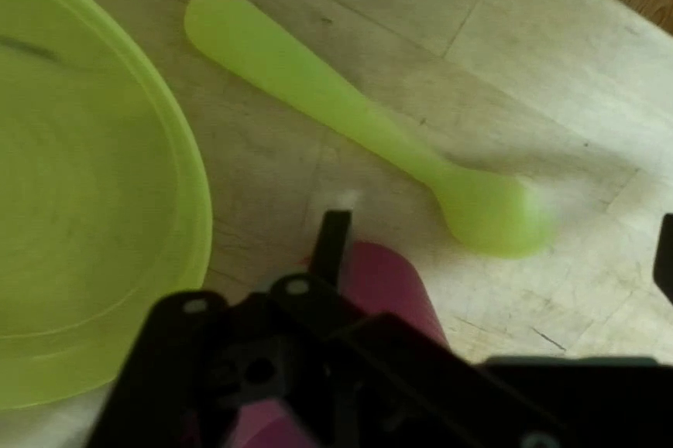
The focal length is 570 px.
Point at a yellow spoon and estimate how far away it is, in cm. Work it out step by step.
Pixel: (499, 218)
Edges: (186, 10), (543, 246)
Size in the image = √((543 - 186)² + (246 - 10)²) = 428 px
True size ≈ 15.7 cm
Distance from the camera = focal length · true size / size in the image = 570 · 15.7 / 428 = 20.9 cm
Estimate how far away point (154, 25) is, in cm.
17.7
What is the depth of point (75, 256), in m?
0.213
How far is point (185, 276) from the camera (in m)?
0.205
